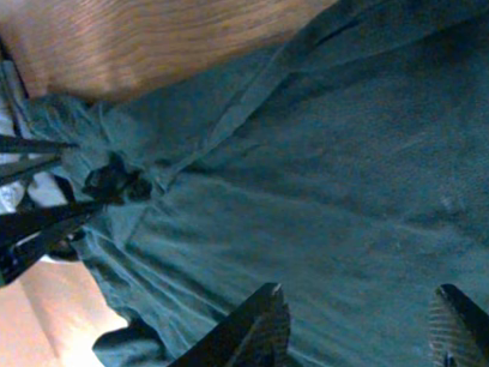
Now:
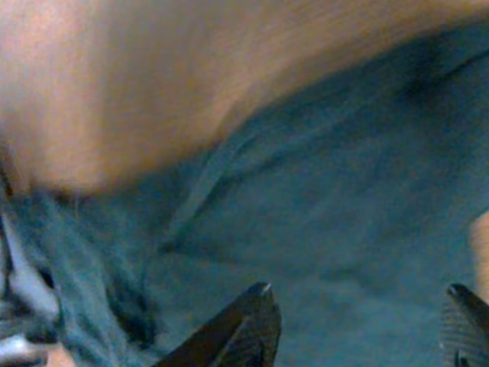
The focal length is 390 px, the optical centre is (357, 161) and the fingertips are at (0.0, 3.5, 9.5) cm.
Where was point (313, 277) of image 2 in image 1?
[395, 220]
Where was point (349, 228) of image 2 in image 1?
[462, 163]
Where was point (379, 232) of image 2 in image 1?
out of view
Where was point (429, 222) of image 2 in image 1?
out of view
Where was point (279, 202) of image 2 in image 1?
[364, 121]
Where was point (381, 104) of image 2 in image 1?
out of view
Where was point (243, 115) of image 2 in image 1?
out of view
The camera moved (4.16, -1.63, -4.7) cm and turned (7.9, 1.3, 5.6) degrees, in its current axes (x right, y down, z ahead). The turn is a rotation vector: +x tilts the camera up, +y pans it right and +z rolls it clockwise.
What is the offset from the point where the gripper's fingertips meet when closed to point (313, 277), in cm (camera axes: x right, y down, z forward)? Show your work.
In image 1: (395, 220)
Lens distortion: small
Without the rotation = (395, 220) rotated by (-7.9, -1.3, -5.6) degrees = (396, 273)
Shift in x = 396 - 313 = 83 px
Pixels from centre = 396 - 357 = 39 px
Depth = (focal length · move right - pixels from centre · move ahead) / shift = (390 · 4.16 - 39 · (-4.7)) / 83 = (1622.4 - (-183.3)) / 83 = 1805.7 / 83 = 21.8 cm
Right of the camera = (x - centre x) · depth / focal length = (313 - 357) · 21.8 / 390 = -2.5 cm
Down from the camera = (y - centre y) · depth / focal length = (277 - 161) · 21.8 / 390 = 6.5 cm
From the fingertips = (right, down, depth) - fingertips = (-2.5, 6.5, 21.8) - (0.0, 3.5, 9.5) = (-2.5, 3.0, 12.3) cm
If I closed now, would that point be between the fingertips? no
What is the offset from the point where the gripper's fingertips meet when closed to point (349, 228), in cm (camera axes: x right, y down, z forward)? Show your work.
In image 1: (462, 163)
Lens distortion: small
Without the rotation = (462, 163) rotated by (-7.9, -1.3, -5.6) degrees = (456, 207)
Shift in x = 456 - 349 = 107 px
Pixels from centre = 456 - 357 = 99 px
Depth = (focal length · move right - pixels from centre · move ahead) / shift = (390 · 4.16 - 99 · (-4.7)) / 107 = (1622.4 - (-465.3)) / 107 = 2087.7 / 107 = 19.5 cm
Right of the camera = (x - centre x) · depth / focal length = (349 - 357) · 19.5 / 390 = -0.4 cm
Down from the camera = (y - centre y) · depth / focal length = (228 - 161) · 19.5 / 390 = 3.4 cm
From the fingertips = (right, down, depth) - fingertips = (-0.4, 3.4, 19.5) - (0.0, 3.5, 9.5) = (-0.4, -0.1, 10.0) cm
If I closed now, would that point be between the fingertips? no
